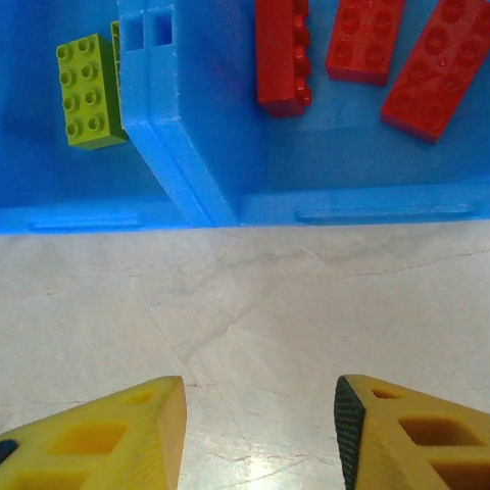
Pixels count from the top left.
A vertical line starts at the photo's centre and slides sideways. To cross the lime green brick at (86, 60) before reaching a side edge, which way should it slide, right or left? Left.
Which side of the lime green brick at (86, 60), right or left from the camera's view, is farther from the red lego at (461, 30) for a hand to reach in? Left.
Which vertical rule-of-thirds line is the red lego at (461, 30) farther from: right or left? Left.
